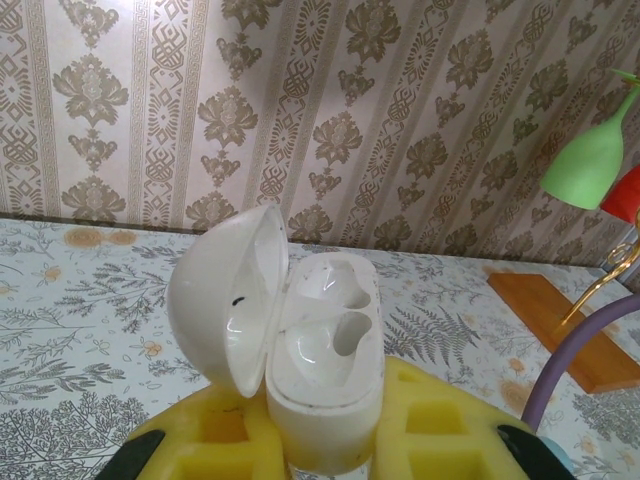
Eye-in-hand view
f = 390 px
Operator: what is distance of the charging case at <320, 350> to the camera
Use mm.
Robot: 71 mm.
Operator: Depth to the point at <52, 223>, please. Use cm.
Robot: 45.8 cm.
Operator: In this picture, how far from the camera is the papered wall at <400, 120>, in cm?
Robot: 52.1 cm.
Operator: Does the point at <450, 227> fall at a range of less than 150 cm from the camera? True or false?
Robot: True.
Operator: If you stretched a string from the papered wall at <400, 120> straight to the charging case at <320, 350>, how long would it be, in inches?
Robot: 19.5 in.
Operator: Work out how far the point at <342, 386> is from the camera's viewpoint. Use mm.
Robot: 61 mm.
